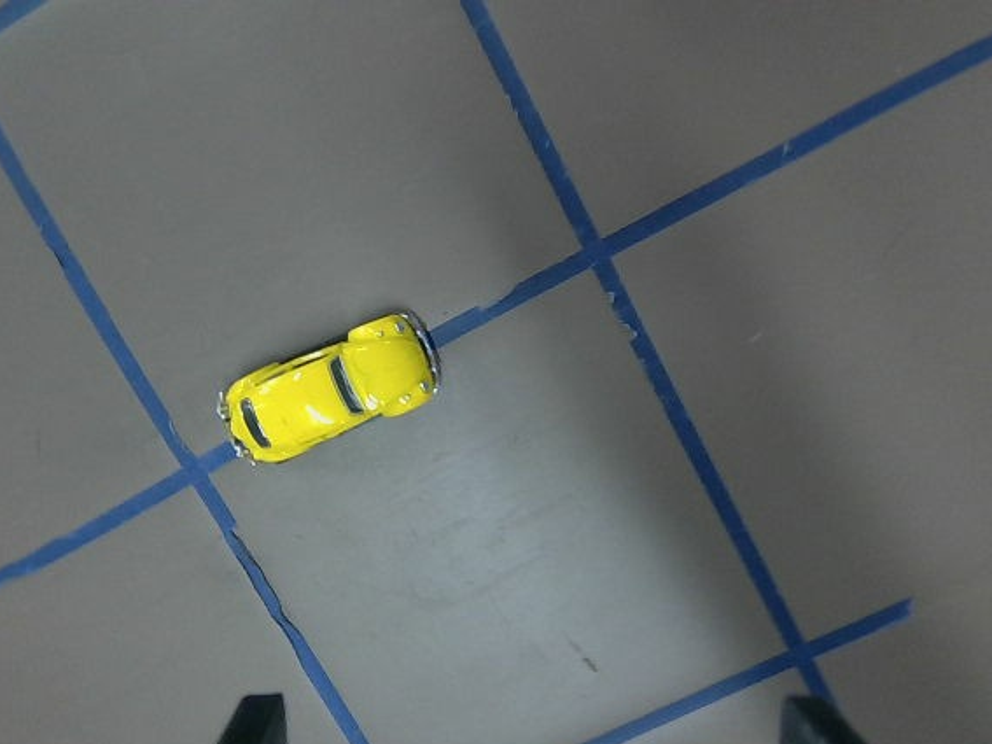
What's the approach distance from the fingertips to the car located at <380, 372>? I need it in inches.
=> Approximately 9.4 in.
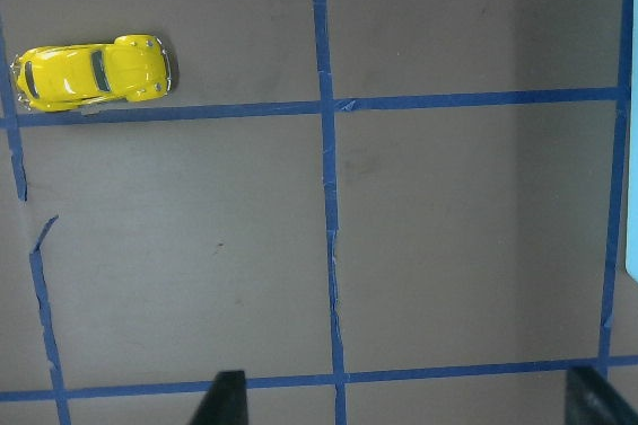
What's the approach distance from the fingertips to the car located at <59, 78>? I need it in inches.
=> Approximately 8.9 in.
